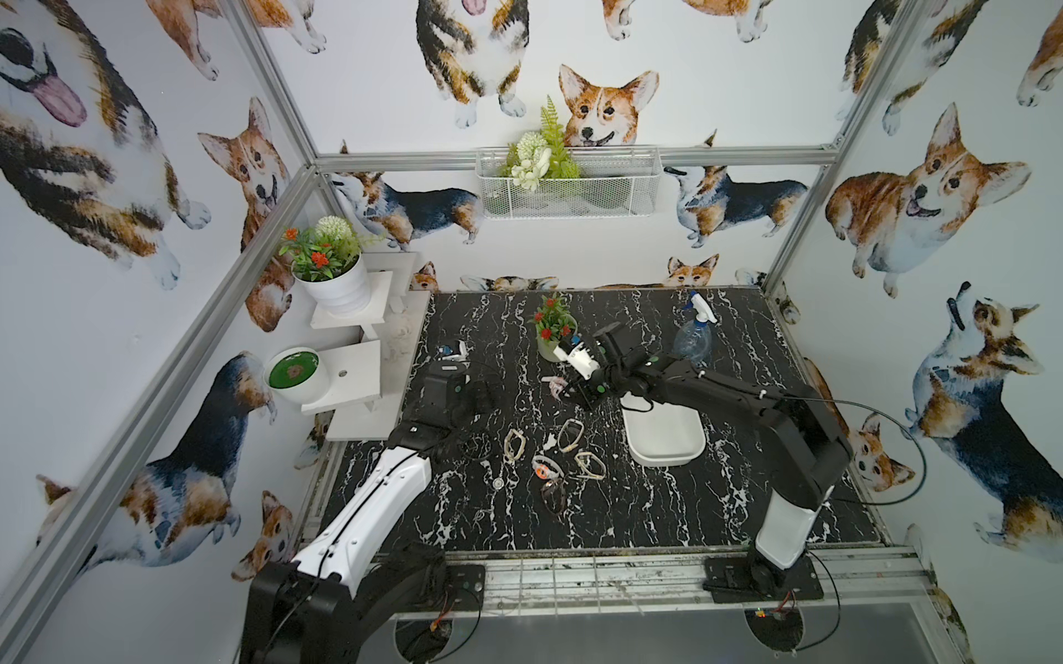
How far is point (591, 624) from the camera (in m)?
0.751
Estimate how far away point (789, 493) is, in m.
0.511
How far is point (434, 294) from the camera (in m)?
1.248
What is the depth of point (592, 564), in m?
0.785
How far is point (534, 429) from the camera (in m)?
0.961
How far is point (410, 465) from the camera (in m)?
0.544
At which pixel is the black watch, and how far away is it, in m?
(554, 492), 0.867 m
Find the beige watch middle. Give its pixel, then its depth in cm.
(569, 434), 94.8 cm
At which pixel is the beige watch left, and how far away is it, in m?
(507, 451), 0.916 m
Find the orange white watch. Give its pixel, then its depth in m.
(545, 468), 0.868 m
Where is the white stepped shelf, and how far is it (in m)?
(355, 380), 0.860 m
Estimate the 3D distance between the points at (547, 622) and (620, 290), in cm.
85.6
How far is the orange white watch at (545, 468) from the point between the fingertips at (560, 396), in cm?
15.4
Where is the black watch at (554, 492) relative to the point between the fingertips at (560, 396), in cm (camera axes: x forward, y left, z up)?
-1.3, 1.3, -19.9
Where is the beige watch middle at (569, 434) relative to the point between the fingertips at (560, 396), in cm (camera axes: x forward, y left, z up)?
6.8, -2.2, -9.9
